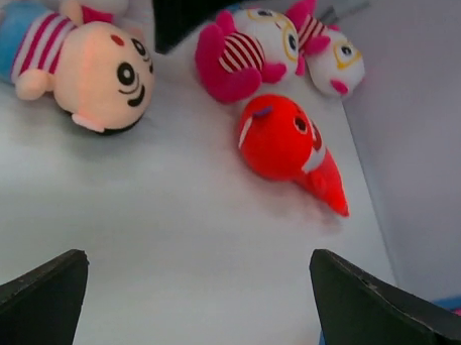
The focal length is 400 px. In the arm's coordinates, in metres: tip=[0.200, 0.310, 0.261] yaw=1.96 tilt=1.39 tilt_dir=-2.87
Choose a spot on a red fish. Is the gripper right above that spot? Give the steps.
Red fish: at (282, 147)
Spot straight below the gripper: (43, 342)
Error right in the image: about 0.219 m
Error up in the image: about 0.236 m
Image right, in the arm's axes = (cos(yaw), sin(yaw)) = (cos(1.96), sin(1.96)) = (-0.379, 0.925)
Image up, in the arm's axes = (-sin(yaw), cos(yaw)) = (-0.925, -0.379)
Move = error right * image right + error up * image up = 0.219 * (-0.379, 0.925) + 0.236 * (-0.925, -0.379) = (-0.301, 0.113) m
Target = tip + move = (0.200, 0.310) + (-0.301, 0.113) = (-0.101, 0.423) m
Length of the move = sqrt((-0.301)^2 + 0.113^2) = 0.322 m
Lined up (within 0.02 m)? 0.322 >= 0.02, so no
